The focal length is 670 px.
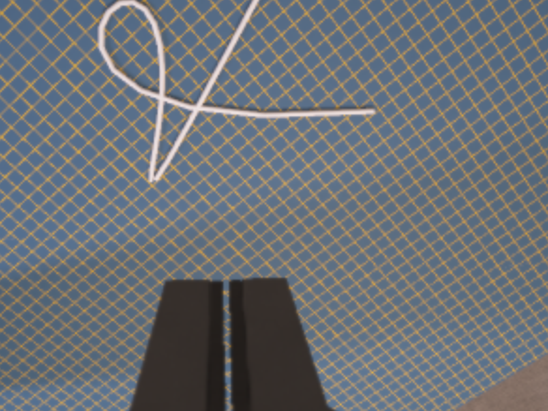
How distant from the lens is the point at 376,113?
38.9cm

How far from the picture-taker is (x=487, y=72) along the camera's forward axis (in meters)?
0.39

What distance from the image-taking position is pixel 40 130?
374mm

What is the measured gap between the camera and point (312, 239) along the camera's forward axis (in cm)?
41.9

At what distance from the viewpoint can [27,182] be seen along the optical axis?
38.6 cm

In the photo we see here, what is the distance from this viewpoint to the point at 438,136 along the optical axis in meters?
0.40

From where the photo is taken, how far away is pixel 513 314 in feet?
1.50

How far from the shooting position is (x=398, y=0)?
1.197ft

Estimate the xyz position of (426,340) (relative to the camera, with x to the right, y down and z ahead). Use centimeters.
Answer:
(10.6, 9.4, 46.1)

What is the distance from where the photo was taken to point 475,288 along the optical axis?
447 mm
